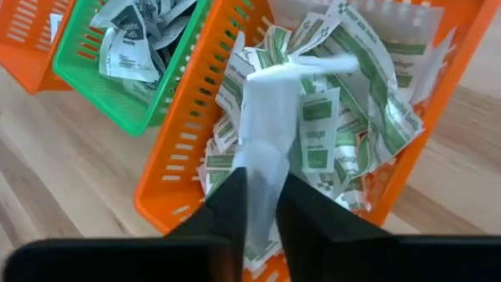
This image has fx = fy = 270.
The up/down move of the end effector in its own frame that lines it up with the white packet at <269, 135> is 18 mm up.
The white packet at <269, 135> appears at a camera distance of 103 mm.
